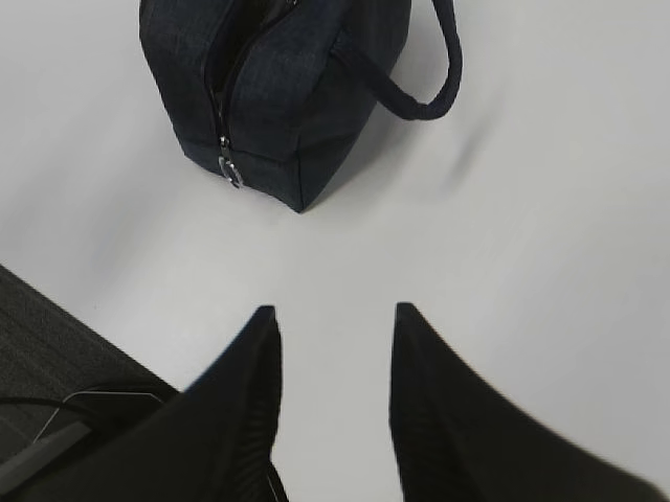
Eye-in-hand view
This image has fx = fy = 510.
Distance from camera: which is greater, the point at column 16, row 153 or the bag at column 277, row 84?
point at column 16, row 153
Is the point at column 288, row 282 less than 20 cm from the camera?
No
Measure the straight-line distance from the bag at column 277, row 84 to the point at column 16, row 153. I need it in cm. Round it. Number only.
32
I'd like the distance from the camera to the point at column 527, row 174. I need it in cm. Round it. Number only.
47
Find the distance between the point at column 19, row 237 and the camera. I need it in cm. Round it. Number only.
46
